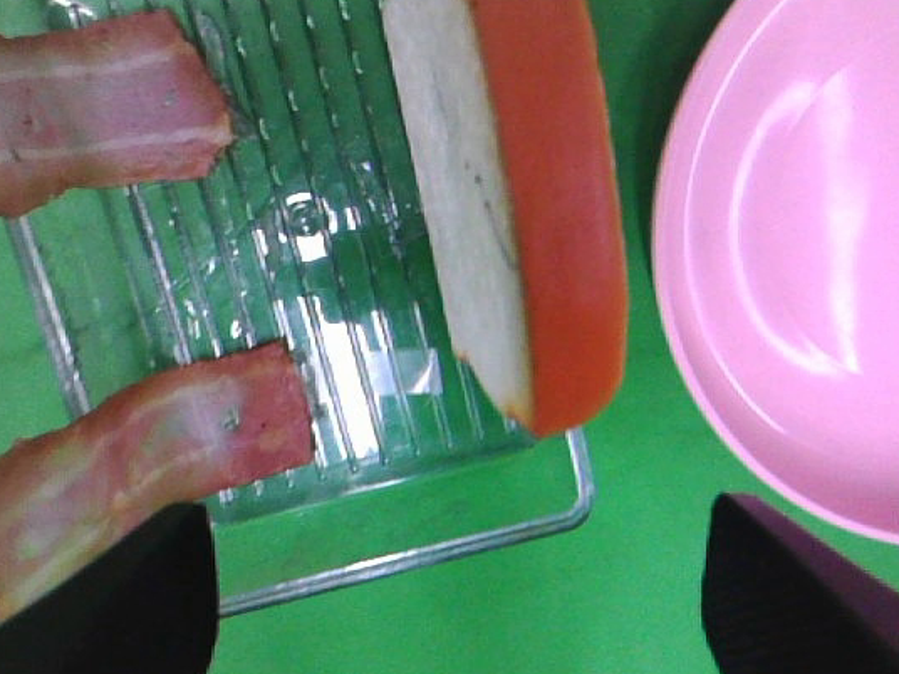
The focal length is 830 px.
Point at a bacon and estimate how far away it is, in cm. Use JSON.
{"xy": [113, 101], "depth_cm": 24.7}
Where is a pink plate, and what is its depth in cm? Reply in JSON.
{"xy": [827, 197], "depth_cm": 26.3}
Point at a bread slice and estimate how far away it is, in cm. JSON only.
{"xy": [537, 200], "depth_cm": 11.8}
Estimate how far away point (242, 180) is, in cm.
25.8
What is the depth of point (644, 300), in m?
0.273
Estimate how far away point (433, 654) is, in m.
0.295
